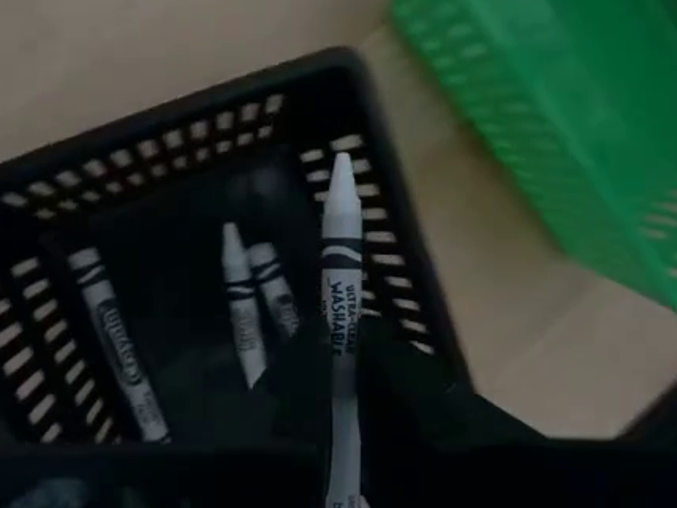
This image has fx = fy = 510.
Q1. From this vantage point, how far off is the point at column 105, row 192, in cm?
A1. 14.1 centimetres

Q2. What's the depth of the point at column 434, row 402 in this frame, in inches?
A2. 2.7 inches

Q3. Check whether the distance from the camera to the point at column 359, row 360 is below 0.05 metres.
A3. no

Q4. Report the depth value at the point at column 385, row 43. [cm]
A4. 18.2 centimetres

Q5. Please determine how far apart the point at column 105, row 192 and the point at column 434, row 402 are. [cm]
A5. 11.4 centimetres

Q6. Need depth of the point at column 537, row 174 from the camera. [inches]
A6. 7.0 inches

